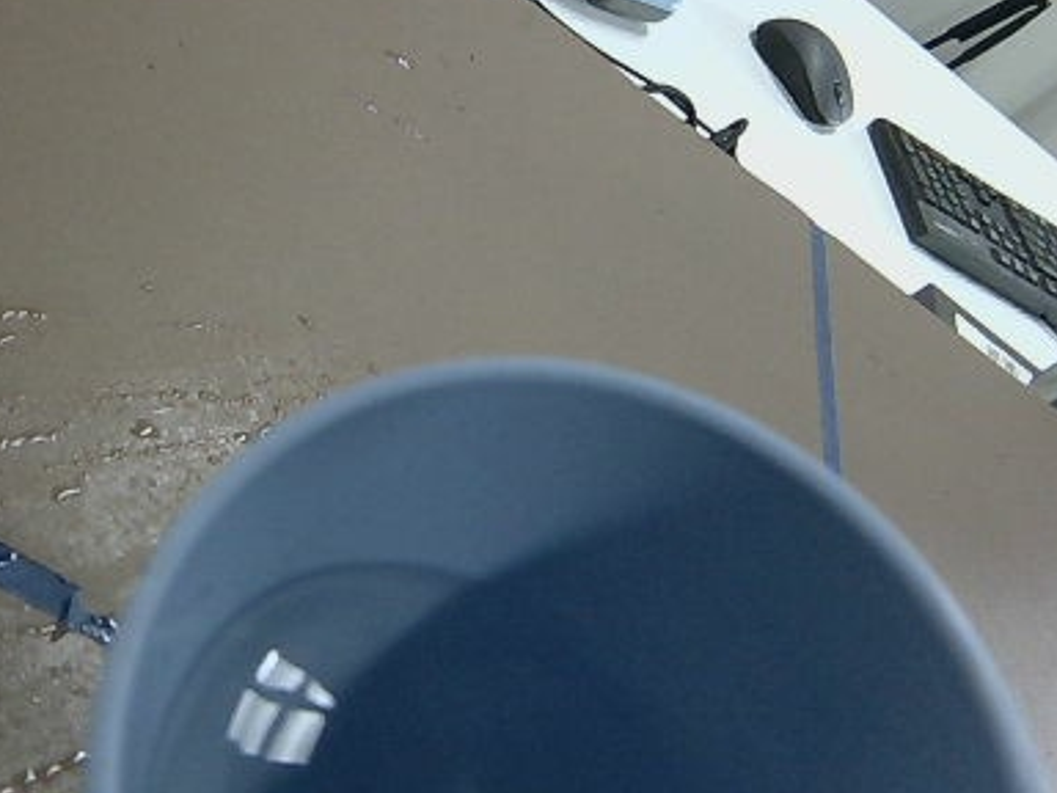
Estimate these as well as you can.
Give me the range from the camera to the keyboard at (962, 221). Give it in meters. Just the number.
1.033
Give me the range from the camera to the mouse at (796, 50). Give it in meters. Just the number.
1.025
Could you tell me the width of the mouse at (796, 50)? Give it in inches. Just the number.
2.2
